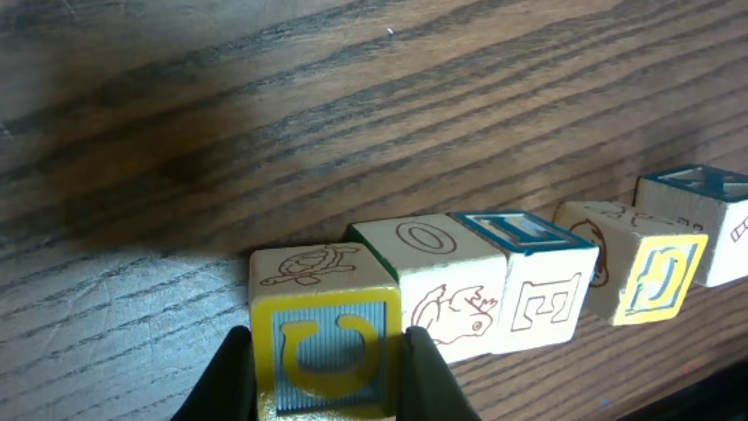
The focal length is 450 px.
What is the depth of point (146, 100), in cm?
9.9
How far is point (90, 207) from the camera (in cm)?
10.2
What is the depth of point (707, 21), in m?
0.15
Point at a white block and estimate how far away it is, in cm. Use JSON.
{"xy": [552, 256], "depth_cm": 11.5}
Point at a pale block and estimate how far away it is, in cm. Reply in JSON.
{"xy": [448, 268], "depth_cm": 10.5}
